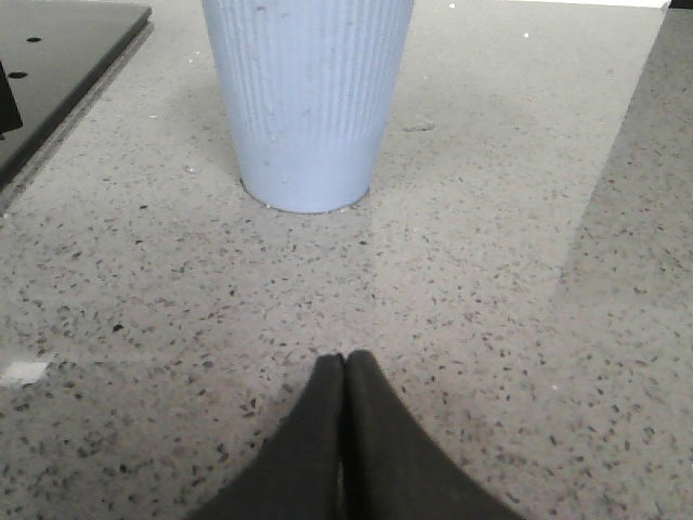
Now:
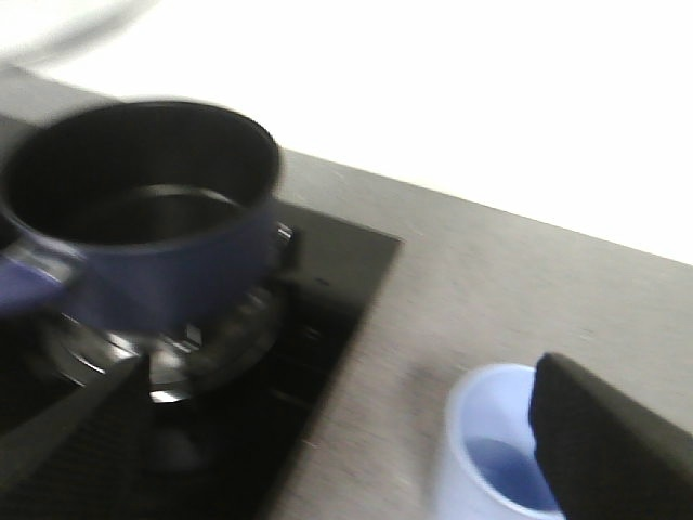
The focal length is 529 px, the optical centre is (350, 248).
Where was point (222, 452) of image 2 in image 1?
out of view
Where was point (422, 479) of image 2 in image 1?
[219, 161]
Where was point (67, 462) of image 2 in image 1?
on the gripper
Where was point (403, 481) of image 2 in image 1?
[190, 167]
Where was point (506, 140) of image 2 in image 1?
out of view
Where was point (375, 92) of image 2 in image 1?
out of view
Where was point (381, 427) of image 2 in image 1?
[150, 133]
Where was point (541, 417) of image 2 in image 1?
on the gripper
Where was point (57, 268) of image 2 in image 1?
out of view
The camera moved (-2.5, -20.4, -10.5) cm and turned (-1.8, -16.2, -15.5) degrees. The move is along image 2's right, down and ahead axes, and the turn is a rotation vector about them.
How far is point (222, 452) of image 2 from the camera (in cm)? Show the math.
Same point in image 1: out of view, so can't triangulate
Depth by eye ≈ 34.6 cm
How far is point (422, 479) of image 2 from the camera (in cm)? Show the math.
Same point in image 1: (219, 161)
Lens distortion: small
With the camera's turn undone = (219, 161) rotated by (1.8, 16.2, 15.5) degrees = (399, 135)
Parallax in y = 135 - 479 = -344 px
Pixels from centre = 135 - 248 = -113 px
Depth = (focal length × move down - pixels from centre × move ahead) / parallax = (529 × (-20.4) - (-113) × (-10.5)) / (-344) = (-10791.6 - 1186.5) / (-344) = -11978.1 / (-344) = 34.8 cm
